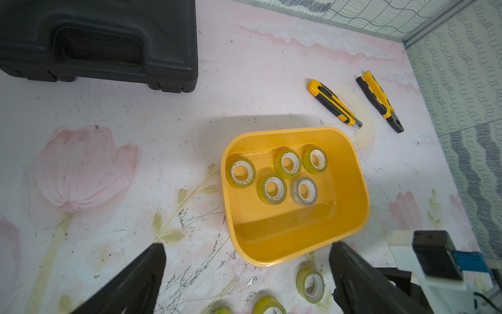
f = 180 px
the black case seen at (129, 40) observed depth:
9.3 inches
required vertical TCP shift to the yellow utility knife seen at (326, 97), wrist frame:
up 0.6 inches
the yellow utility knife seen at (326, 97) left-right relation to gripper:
right
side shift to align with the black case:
left 6.2 inches
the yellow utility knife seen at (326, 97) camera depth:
15.2 inches
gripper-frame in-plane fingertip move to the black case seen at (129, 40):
left 6.2 inches / up 4.2 inches
